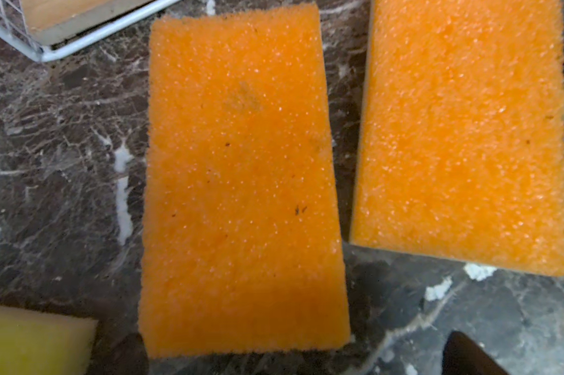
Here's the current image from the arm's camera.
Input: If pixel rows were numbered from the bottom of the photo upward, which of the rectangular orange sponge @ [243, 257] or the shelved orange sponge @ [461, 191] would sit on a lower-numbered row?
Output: the rectangular orange sponge
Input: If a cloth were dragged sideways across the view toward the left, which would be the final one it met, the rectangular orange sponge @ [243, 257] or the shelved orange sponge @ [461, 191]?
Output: the rectangular orange sponge
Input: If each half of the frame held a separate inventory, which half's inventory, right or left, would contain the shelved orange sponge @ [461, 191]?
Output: right
